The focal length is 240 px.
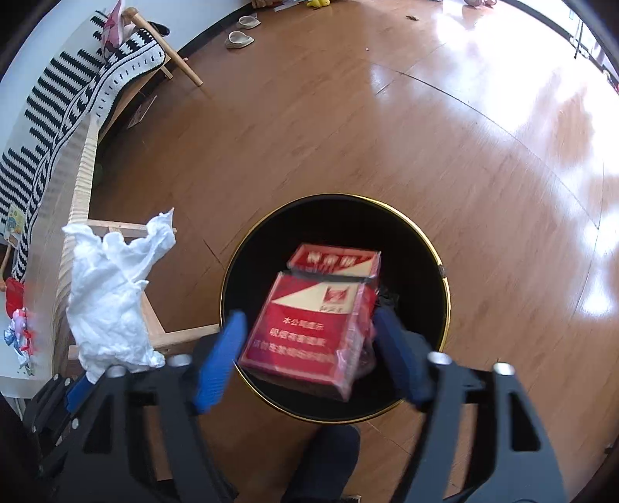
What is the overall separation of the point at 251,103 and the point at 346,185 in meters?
0.501

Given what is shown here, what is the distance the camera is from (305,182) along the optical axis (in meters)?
0.554

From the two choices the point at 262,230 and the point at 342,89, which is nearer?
the point at 262,230

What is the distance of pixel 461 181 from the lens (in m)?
0.444

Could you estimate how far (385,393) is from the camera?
21.4cm

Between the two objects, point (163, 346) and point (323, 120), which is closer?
point (163, 346)

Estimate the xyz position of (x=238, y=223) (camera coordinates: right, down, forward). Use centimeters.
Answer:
(-18.3, -7.8, 58.5)

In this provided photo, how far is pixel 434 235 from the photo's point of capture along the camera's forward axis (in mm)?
442

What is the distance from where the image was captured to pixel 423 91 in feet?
1.713

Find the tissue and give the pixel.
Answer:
(112, 290)

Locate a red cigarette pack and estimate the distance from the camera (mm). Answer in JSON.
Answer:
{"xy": [317, 317], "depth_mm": 116}

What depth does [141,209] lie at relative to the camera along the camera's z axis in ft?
2.488

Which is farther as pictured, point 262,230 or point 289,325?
point 262,230

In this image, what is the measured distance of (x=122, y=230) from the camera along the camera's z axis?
1.531 ft

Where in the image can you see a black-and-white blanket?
(58, 116)

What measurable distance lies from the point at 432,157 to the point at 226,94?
81.5cm

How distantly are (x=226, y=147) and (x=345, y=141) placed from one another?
38.2cm

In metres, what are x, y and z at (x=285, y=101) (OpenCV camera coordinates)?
(-0.081, -0.486, 0.650)

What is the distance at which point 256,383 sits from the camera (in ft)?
0.741

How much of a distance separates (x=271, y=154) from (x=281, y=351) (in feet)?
1.977
